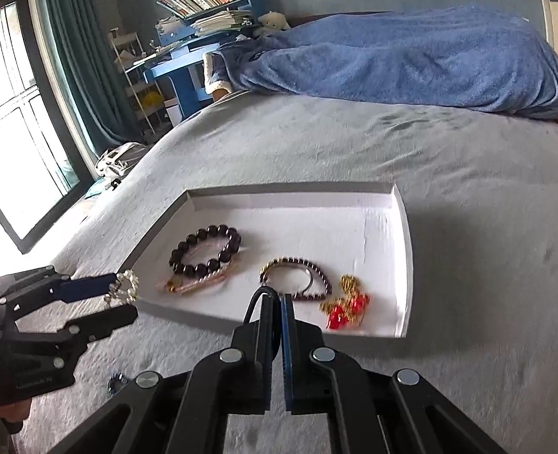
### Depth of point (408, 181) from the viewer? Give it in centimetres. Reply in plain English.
About 35.4 cm.

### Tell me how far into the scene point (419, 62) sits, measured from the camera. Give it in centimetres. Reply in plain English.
Point (419, 62) sits about 65.3 cm away.

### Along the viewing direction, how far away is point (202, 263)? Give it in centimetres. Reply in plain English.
Roughly 30.0 cm from the viewpoint.

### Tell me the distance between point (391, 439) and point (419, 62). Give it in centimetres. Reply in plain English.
Approximately 94.6 cm.

